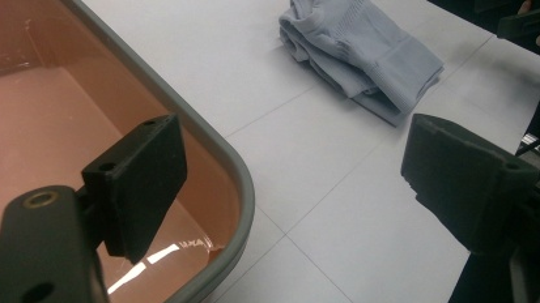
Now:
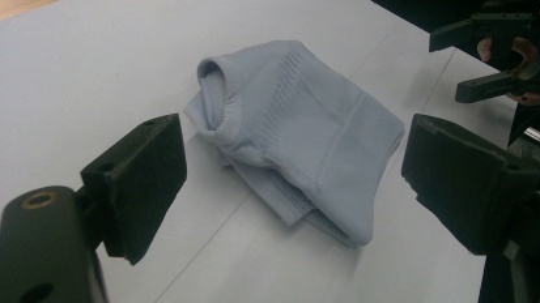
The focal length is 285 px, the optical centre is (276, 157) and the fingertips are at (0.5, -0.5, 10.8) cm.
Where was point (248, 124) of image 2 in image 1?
[327, 21]
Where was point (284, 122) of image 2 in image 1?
[350, 33]
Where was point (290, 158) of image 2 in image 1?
[357, 44]
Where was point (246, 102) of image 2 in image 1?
[327, 9]
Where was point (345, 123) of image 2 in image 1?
[395, 48]
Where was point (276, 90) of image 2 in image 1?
[347, 11]
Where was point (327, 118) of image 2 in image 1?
[381, 41]
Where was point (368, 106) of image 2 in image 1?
[413, 44]
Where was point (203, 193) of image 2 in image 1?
[283, 76]
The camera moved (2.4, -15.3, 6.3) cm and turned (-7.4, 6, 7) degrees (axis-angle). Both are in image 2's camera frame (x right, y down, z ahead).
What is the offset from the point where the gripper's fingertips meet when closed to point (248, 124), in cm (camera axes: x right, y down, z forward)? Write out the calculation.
Match in image 1: (327, 21)
Lens distortion: small
Corrected for the turn = (327, 21) rotated by (7.4, -6, -7) degrees = (279, -29)
Shift in y = -29 - 124 = -153 px
Pixels from centre = -29 - 157 = -186 px
Depth = (focal length * move down - pixels from centre * move ahead) / shift = (285 * (-15.3) - (-186) * 6.3) / (-153) = (-4360.5 - (-1171.8)) / (-153) = -3188.7 / (-153) = 20.8 cm
Right of the camera = (x - centre x) * depth / focal length = (248 - 276) * 20.8 / 285 = -2.0 cm
Down from the camera = (y - centre y) * depth / focal length = (124 - 157) * 20.8 / 285 = -2.4 cm
Offset = (right, down, depth) - fingertips = (-2.0, -2.4, 20.8) - (0.5, -0.5, 10.8) = (-2.5, -1.9, 10.0) cm
Between the fingers? no
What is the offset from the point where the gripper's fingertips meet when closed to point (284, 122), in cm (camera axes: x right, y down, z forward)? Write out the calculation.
Match in image 1: (350, 33)
Lens distortion: small
Corrected for the turn = (350, 33) rotated by (7.4, -6, -7) degrees = (304, -18)
Shift in y = -18 - 122 = -140 px
Pixels from centre = -18 - 157 = -175 px
Depth = (focal length * move down - pixels from centre * move ahead) / shift = (285 * (-15.3) - (-175) * 6.3) / (-140) = (-4360.5 - (-1102.5)) / (-140) = -3258 / (-140) = 23.3 cm
Right of the camera = (x - centre x) * depth / focal length = (284 - 276) * 23.3 / 285 = 0.7 cm
Down from the camera = (y - centre y) * depth / focal length = (122 - 157) * 23.3 / 285 = -2.9 cm
Offset = (right, down, depth) - fingertips = (0.7, -2.9, 23.3) - (0.5, -0.5, 10.8) = (0.2, -2.4, 12.5) cm
Between the fingers? no
